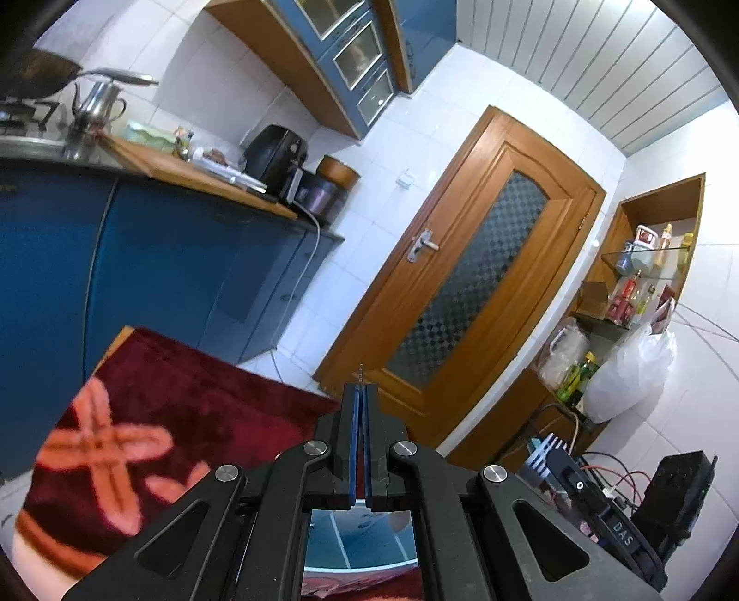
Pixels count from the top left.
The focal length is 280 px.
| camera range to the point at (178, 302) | 0.671 meters. |
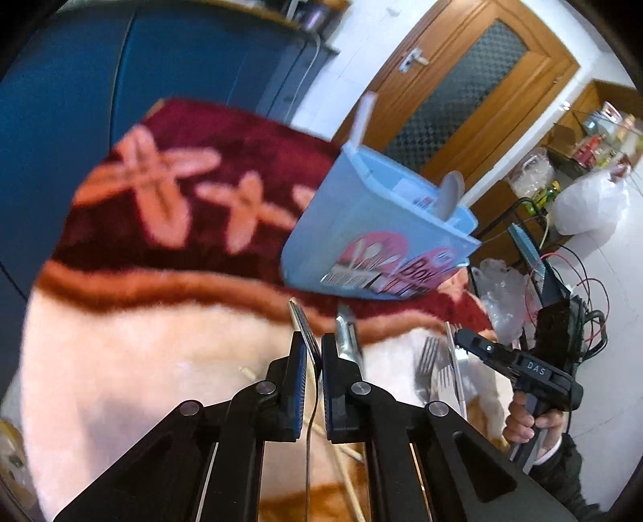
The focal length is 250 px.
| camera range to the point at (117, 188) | 0.154 meters. |
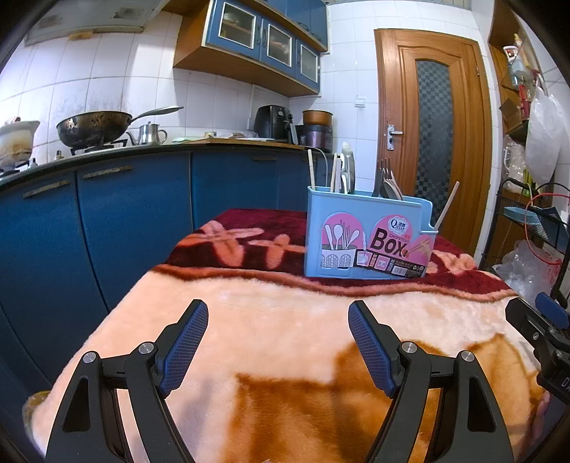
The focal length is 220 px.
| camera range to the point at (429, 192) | 1.205 meters. |
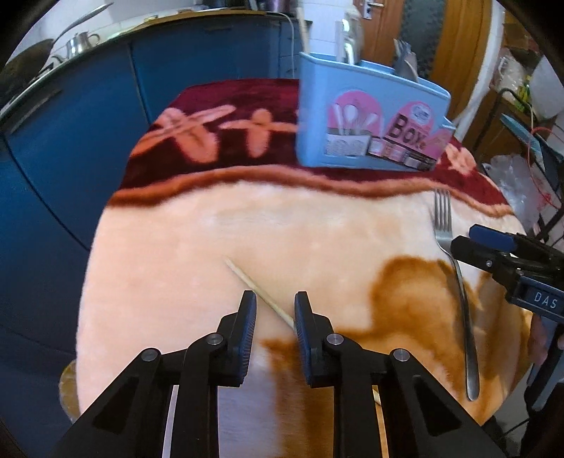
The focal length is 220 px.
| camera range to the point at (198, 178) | 0.187 meters. |
